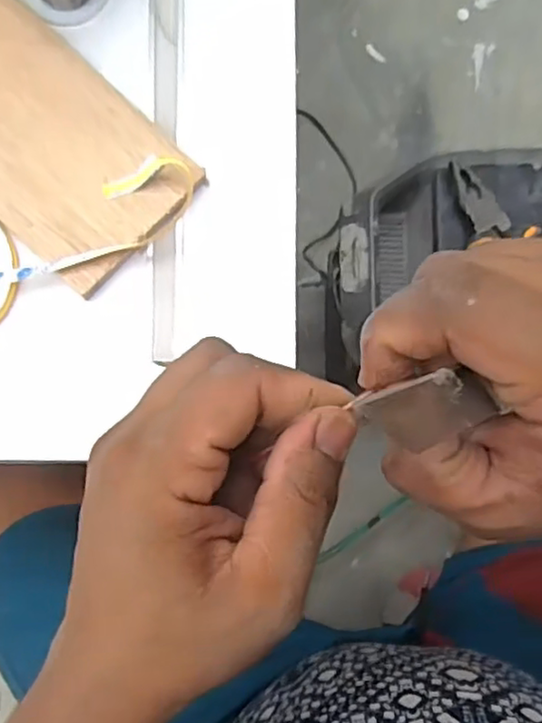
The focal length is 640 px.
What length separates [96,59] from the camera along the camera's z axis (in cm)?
38.9

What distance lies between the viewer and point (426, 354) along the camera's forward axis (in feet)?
0.615

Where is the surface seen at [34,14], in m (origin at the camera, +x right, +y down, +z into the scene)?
(-0.131, -0.188, 0.383)

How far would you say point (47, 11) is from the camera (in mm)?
391

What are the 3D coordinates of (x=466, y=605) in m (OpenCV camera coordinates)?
(0.153, 0.192, 0.489)

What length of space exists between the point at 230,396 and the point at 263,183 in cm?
21.4

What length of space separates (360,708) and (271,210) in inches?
10.67

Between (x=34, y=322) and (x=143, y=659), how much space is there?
0.226 meters

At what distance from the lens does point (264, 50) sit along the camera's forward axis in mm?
388

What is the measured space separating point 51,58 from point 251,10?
0.114 meters

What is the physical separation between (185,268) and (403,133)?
591mm

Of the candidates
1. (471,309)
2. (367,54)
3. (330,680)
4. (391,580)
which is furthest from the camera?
(367,54)

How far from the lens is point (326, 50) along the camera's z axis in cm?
89.5

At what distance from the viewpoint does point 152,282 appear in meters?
0.360

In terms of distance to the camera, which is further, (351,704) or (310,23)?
(310,23)

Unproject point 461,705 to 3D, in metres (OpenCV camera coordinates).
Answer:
(0.098, 0.175, 0.311)

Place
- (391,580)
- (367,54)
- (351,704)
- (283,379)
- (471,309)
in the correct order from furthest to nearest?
(367,54) > (391,580) > (351,704) > (283,379) > (471,309)

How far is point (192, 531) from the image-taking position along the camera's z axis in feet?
0.586

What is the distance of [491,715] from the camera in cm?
30.4

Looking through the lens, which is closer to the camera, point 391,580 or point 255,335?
point 255,335

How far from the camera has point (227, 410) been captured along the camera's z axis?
18.7 cm

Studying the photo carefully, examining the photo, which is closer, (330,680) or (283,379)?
(283,379)
